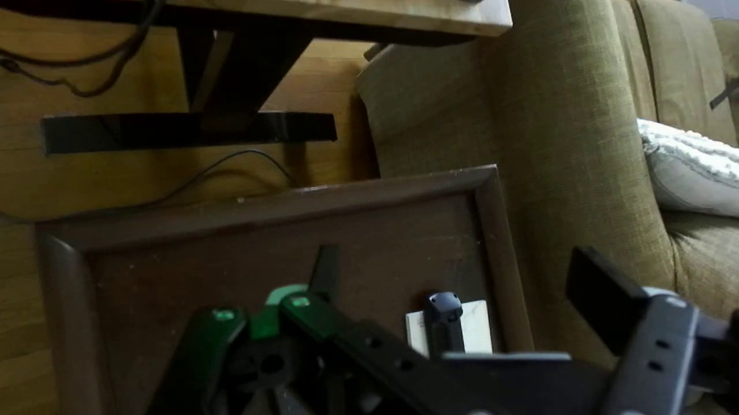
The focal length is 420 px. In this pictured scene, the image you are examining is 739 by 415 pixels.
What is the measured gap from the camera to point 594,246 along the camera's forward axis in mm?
666

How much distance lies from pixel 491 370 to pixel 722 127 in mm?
1683

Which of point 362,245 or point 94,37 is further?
point 94,37

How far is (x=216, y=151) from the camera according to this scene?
41.67 inches

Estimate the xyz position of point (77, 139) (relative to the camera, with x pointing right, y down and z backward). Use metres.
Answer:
(-0.589, -0.139, -0.846)

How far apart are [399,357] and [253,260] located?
0.369 m

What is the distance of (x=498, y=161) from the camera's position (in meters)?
0.799

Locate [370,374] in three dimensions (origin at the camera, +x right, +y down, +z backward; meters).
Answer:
(0.000, 0.032, -0.082)

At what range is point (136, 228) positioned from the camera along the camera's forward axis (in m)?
0.373

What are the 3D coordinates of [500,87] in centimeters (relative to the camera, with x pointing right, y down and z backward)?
(23.2, -22.0, -76.4)

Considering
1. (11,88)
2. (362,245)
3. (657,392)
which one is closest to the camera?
(657,392)

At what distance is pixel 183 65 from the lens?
3.341 ft

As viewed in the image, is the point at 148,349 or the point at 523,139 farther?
the point at 523,139

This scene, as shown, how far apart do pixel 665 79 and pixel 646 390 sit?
4.966 ft

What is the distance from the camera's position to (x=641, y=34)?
1302 mm

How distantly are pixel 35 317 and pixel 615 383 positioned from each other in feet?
3.548

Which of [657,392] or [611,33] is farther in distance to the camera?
[611,33]

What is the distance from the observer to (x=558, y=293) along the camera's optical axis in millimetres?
713

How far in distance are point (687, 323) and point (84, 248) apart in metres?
0.409

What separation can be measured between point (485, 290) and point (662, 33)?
3.995 ft

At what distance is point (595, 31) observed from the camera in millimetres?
678

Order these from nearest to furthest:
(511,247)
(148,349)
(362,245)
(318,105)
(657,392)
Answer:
1. (657,392)
2. (148,349)
3. (362,245)
4. (511,247)
5. (318,105)

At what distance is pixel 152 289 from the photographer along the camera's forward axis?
15.19 inches
